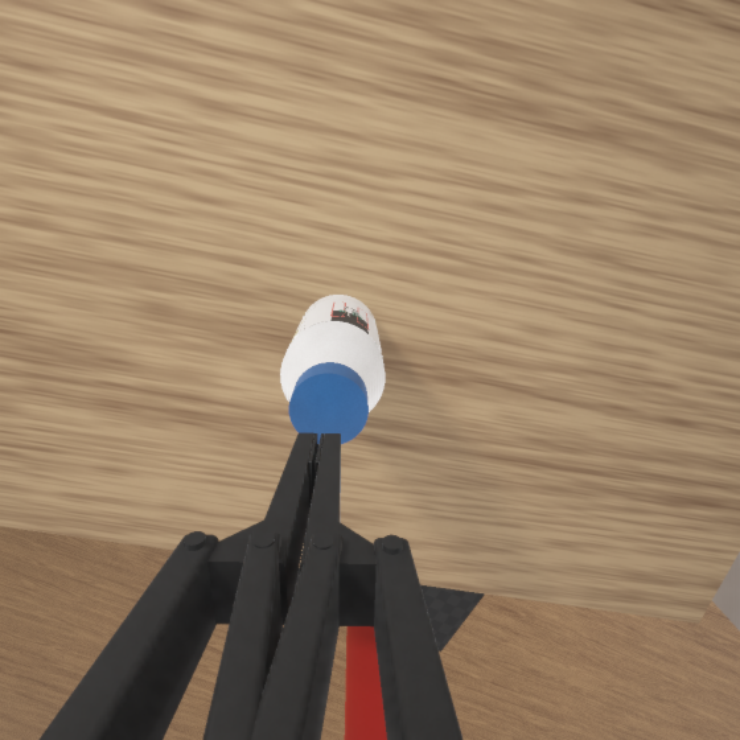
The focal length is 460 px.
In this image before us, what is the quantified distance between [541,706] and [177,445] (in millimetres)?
1945

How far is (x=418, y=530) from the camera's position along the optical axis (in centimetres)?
33.3

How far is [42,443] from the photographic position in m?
0.301

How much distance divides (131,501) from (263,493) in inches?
3.59

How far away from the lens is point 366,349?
0.646 ft

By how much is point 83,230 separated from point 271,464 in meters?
0.179

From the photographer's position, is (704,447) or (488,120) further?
(704,447)

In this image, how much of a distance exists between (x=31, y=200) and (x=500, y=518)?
13.92 inches

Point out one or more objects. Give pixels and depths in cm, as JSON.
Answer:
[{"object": "bottle", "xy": [333, 369], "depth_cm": 17.2}]

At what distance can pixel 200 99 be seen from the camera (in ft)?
0.784

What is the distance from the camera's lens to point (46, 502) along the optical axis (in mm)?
316

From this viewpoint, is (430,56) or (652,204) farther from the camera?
(652,204)

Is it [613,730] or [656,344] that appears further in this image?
[613,730]

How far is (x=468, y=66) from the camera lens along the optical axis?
238 millimetres

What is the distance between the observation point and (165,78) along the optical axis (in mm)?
235

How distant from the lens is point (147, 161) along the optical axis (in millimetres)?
248

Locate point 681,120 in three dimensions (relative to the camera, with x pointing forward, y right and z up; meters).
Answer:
(0.249, 0.169, 0.135)

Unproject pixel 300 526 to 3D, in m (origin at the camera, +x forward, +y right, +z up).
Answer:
(0.122, -0.018, -0.042)
